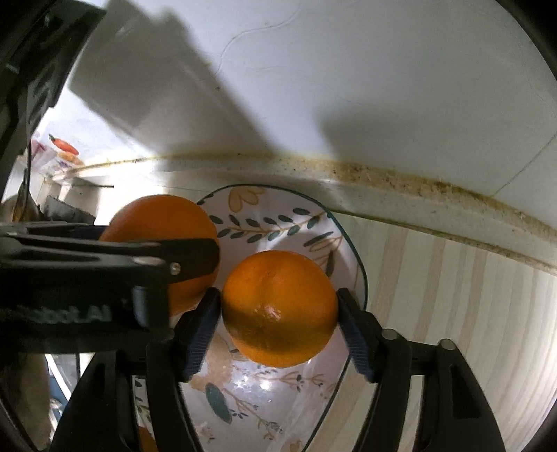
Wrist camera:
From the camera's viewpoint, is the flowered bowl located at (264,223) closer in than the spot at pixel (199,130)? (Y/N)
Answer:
N
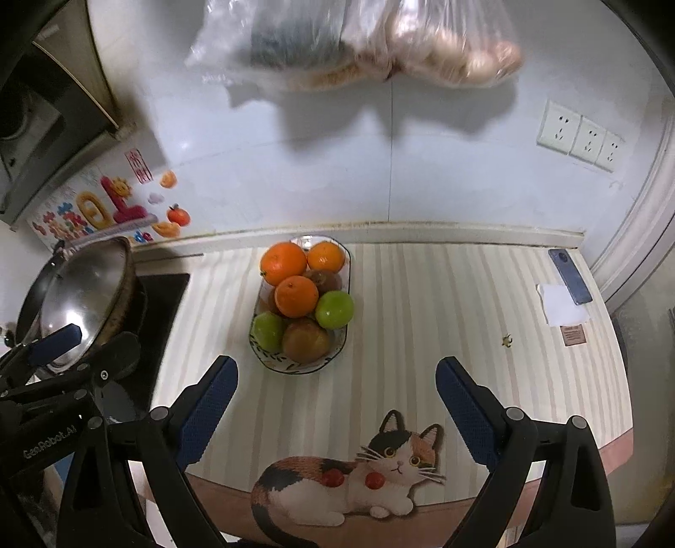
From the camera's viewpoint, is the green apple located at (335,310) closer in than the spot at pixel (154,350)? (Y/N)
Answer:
Y
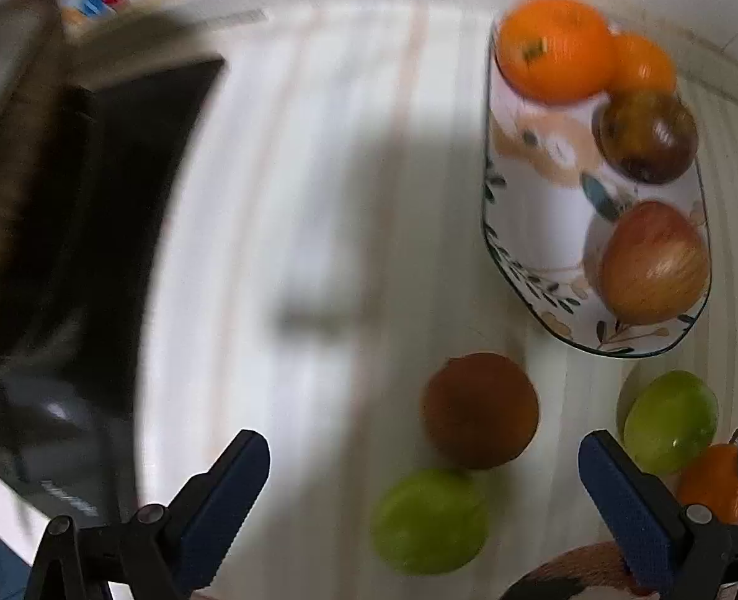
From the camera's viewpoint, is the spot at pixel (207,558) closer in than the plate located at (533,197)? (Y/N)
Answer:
Y
